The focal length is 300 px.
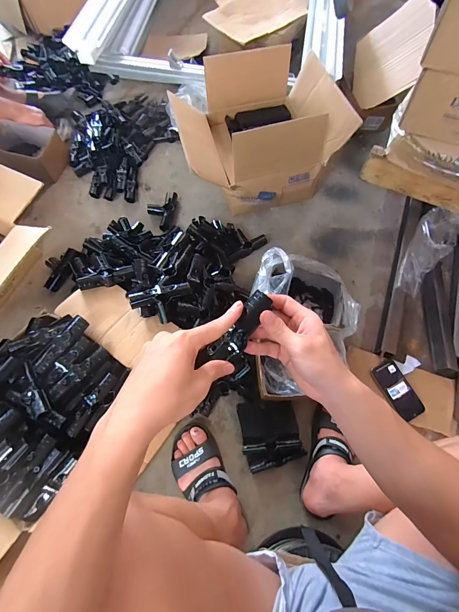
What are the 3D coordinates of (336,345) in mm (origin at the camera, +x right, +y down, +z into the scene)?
(260, 95, 716)

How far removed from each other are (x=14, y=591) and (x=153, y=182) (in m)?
1.02

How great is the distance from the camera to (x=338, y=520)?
2.066ft

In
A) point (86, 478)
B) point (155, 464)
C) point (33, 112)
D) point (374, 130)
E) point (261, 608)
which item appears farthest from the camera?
point (374, 130)

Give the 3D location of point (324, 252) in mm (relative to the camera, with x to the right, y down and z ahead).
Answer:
(294, -167, 917)

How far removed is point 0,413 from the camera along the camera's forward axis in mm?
560

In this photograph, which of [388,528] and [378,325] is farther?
[378,325]

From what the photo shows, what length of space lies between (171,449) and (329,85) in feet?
3.42

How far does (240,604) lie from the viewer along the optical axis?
34.6cm

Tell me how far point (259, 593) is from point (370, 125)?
138.6 centimetres

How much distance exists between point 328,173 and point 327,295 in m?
0.48

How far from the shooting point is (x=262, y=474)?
68.7cm

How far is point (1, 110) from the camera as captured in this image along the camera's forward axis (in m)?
0.88

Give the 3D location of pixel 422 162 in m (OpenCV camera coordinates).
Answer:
(0.519, -0.386, 0.797)

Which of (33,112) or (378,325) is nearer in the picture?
(378,325)

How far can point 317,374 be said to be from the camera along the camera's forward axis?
338mm

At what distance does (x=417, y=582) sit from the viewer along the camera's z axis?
388 mm

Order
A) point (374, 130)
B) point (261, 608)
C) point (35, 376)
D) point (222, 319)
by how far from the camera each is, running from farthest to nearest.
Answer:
1. point (374, 130)
2. point (35, 376)
3. point (261, 608)
4. point (222, 319)

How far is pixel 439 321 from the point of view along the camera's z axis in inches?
31.48

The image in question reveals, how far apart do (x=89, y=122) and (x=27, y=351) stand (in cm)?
84.9

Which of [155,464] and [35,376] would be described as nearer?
[35,376]

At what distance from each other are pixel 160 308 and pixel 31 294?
1.665 ft

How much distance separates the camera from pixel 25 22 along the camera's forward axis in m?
1.25
